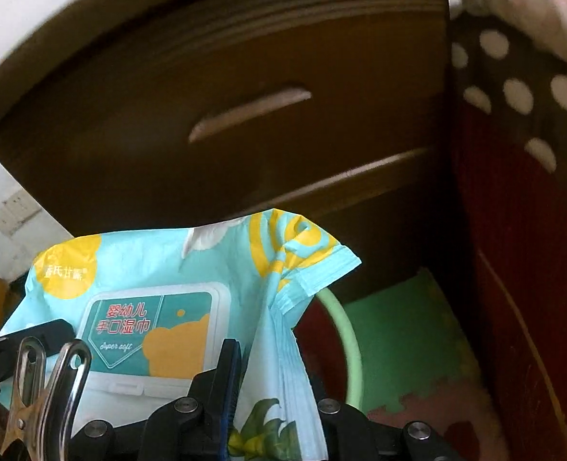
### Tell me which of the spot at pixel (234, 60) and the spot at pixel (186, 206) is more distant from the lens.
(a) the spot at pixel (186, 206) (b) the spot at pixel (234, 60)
a

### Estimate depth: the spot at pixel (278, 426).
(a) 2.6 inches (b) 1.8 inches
a

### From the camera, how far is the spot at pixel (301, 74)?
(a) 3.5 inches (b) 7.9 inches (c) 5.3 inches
b

